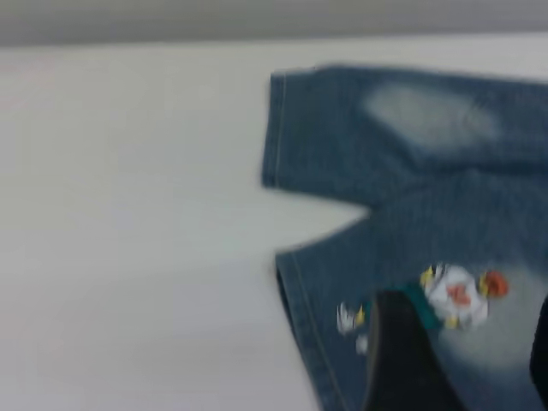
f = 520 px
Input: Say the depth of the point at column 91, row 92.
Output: 0.635 meters
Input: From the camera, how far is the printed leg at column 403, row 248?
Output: 0.511 meters
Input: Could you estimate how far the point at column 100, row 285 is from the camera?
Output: 0.478 meters
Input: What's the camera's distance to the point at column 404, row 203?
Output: 0.544 meters
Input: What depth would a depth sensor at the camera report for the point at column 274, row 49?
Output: 0.708 meters
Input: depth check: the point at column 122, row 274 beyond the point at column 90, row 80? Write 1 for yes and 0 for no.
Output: 0
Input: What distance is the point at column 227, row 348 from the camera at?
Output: 0.448 meters
